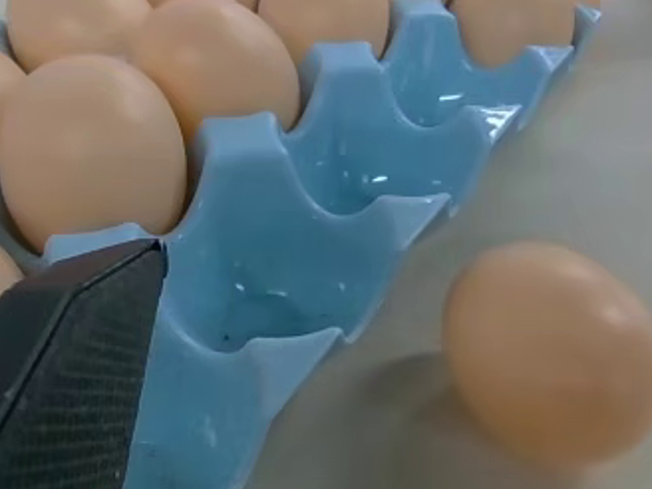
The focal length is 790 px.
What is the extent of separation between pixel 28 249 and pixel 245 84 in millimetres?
60

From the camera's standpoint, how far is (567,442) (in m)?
0.133

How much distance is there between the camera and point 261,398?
0.405 ft

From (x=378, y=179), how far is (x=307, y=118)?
2.3 cm

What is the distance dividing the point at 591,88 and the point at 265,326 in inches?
6.39

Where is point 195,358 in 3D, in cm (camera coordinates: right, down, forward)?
(-2.2, 2.0, 13.9)

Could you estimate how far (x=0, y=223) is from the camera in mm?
159

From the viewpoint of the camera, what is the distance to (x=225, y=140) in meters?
0.169

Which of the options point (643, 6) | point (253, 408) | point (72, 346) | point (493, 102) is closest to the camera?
point (72, 346)

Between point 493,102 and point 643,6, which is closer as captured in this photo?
point 493,102

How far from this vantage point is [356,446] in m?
0.152

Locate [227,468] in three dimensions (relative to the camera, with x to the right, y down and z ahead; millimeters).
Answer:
(-15, 35, 125)

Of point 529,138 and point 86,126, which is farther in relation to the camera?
point 529,138

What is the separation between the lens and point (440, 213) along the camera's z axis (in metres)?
0.159

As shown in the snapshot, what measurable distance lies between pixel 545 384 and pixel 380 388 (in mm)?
40

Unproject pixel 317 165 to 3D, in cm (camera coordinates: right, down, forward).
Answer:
(-0.2, -1.9, 19.4)

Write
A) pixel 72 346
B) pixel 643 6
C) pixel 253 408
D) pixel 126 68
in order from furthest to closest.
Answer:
pixel 643 6
pixel 126 68
pixel 253 408
pixel 72 346

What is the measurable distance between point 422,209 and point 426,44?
0.092 metres

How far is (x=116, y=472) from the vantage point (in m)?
0.089

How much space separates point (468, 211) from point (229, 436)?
10.8cm

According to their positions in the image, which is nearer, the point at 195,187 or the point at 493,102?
the point at 195,187

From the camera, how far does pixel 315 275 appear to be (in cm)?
16.7

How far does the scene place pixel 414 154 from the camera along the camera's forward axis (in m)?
0.195
